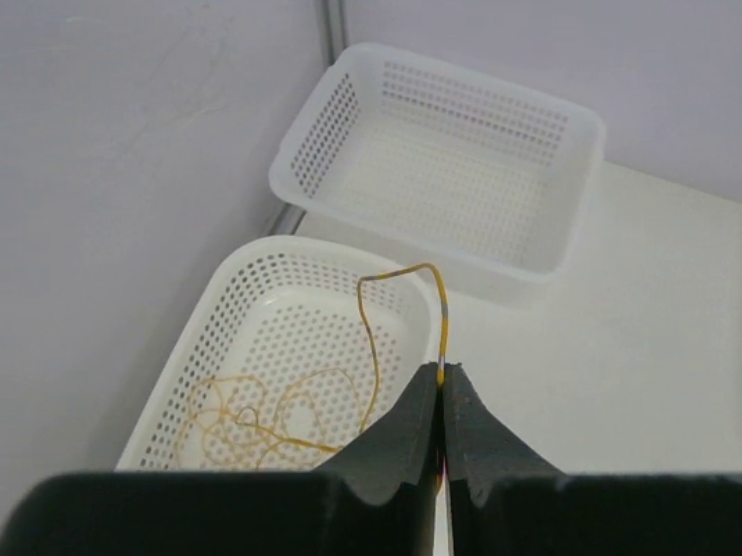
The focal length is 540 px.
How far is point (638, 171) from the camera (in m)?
0.76
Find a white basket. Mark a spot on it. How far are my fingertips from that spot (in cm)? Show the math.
Where the fingertips would meet: at (425, 376), depth ~ 14.9 cm
White basket: at (451, 165), depth ~ 74.9 cm
Forward = object depth - fingertip depth = 74.9 - 14.9 = 60.0 cm
Right of the fingertips ~ 2.9 cm
Down from the fingertips ~ -22.4 cm
Distance = sqrt(forward**2 + right**2 + down**2) = sqrt(60.0**2 + 2.9**2 + (-22.4)**2) = 64.1 cm
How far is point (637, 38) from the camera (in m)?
0.59
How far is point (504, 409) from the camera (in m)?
0.61
